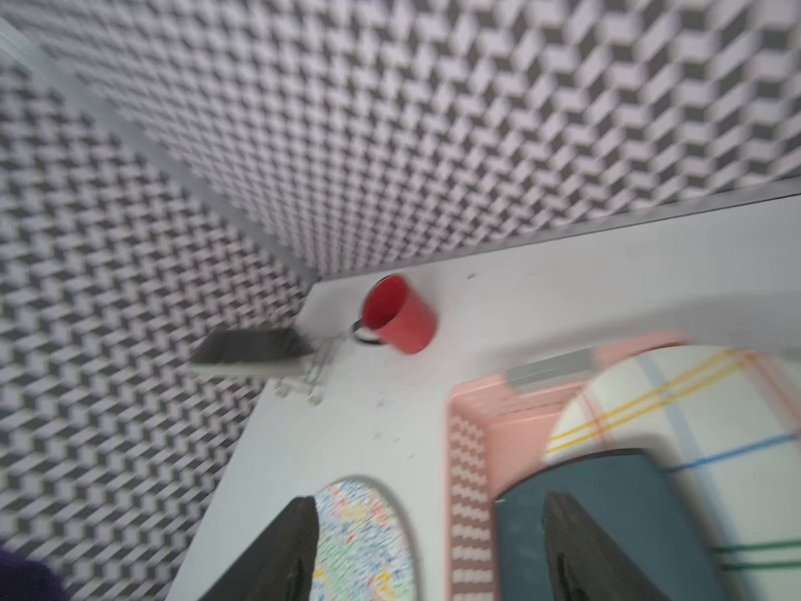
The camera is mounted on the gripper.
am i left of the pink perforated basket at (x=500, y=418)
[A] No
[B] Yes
[B]
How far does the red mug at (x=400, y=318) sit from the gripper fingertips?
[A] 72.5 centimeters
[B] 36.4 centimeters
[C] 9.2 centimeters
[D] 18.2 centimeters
[B]
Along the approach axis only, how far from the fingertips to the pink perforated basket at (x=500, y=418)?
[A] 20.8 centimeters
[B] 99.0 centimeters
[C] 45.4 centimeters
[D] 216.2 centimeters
[A]
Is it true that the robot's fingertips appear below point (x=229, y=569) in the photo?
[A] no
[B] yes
[A]
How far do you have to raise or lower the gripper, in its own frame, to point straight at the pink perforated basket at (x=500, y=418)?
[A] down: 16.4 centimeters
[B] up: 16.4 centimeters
[A]
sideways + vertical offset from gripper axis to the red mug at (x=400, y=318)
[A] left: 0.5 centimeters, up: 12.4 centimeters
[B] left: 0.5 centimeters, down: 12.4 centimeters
[B]
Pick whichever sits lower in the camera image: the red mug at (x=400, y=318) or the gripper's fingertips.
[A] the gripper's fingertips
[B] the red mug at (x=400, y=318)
[A]
